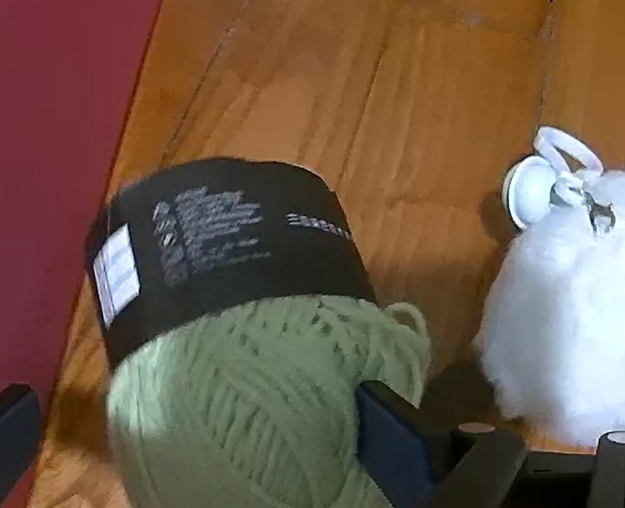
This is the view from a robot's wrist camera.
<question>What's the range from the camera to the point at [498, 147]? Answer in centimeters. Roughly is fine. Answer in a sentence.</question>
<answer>The range from the camera to the point at [498, 147] is 25 cm.</answer>
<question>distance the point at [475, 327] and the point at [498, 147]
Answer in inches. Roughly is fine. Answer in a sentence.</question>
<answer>In the real scene, the point at [475, 327] and the point at [498, 147] are separated by 3 in, point to point.</answer>
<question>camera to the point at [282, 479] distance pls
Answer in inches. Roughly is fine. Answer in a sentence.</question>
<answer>Along the camera's viewing axis, the point at [282, 479] is 5 in out.</answer>
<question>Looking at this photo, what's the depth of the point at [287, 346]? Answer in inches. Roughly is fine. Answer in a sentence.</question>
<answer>In this image, the depth of the point at [287, 346] is roughly 5 in.</answer>
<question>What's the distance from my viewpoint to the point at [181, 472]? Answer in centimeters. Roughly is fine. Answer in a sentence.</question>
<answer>The range from the camera to the point at [181, 472] is 12 cm.</answer>
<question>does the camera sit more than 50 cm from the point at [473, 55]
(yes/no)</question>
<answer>No</answer>
